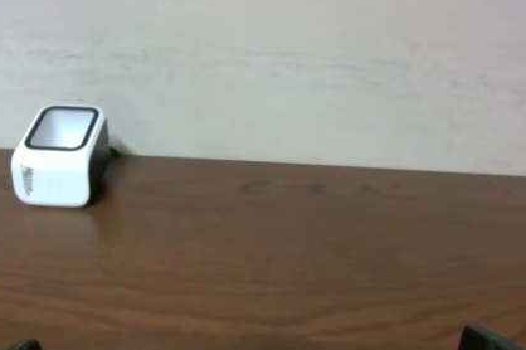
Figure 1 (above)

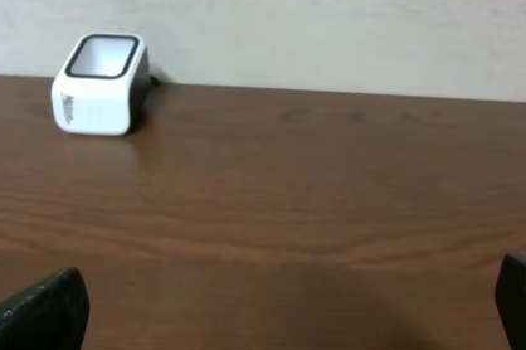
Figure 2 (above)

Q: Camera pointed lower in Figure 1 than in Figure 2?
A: no
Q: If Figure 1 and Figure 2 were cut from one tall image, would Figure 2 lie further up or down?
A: down
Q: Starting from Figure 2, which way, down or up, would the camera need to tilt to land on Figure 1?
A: up
